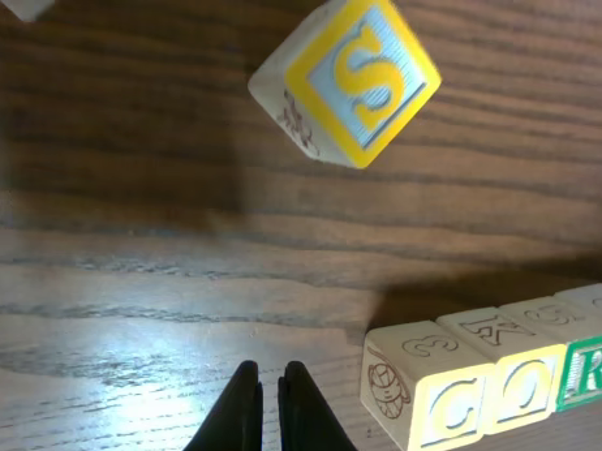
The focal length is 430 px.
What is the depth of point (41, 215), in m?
0.109
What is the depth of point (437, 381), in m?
0.126
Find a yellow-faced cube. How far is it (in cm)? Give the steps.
Position in the image: (426, 372)
Opposite edges: (361, 385), (485, 395)
Size in the image = √((485 − 361)² + (395 − 385)²) = 124 px
Physical size ≈ 4.0 cm
Depth = focal length × physical size ÷ size in the image = 430 × 4.0 ÷ 124 = 13.9 cm
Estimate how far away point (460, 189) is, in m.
0.148
